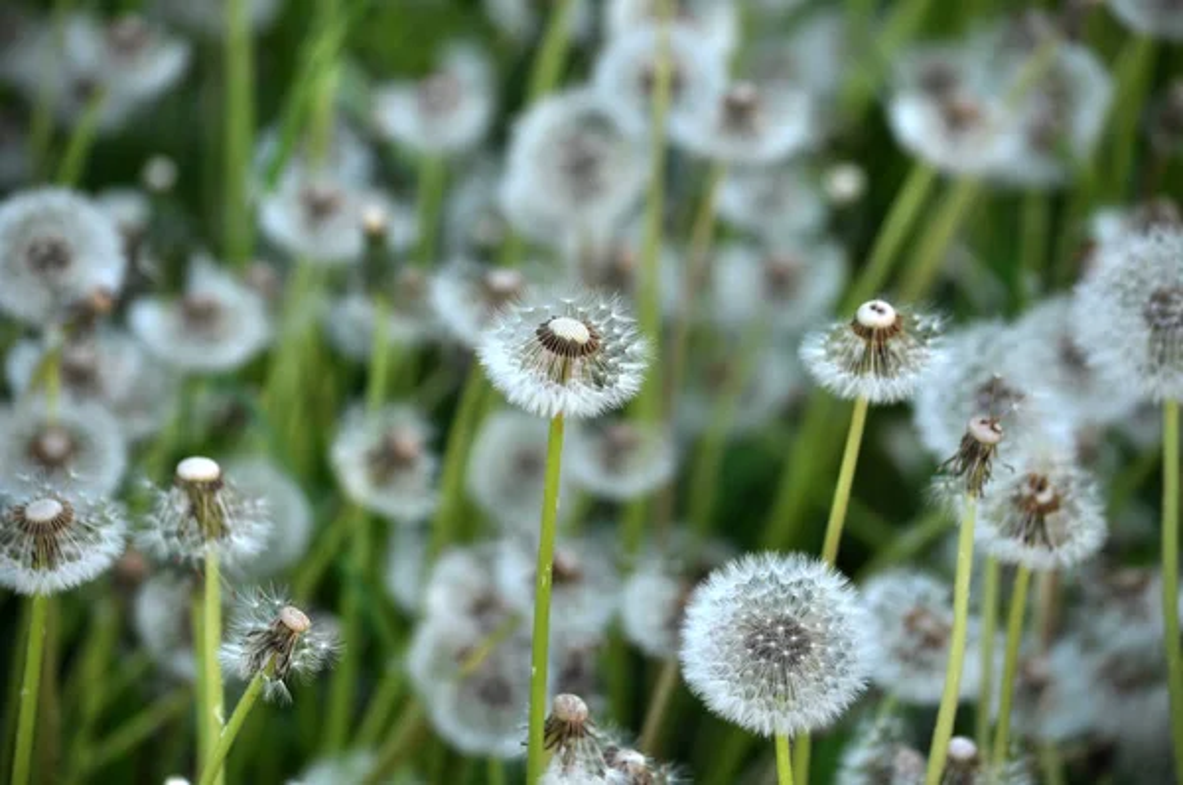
(1) Give me the width of the dandelion seed near (775, 643), please. No need to be exact. Say it as you would aloud.
Solution: two inches
(2) narrower than 2.2 inches, the tall dandelion stalk near (556, 389)?
Solution: yes
(3) What depth would a depth sensor at the camera report for the dandelion seed near (775, 643)? No need to be exact. Say it as you would aloud.
Solution: twenty-three inches
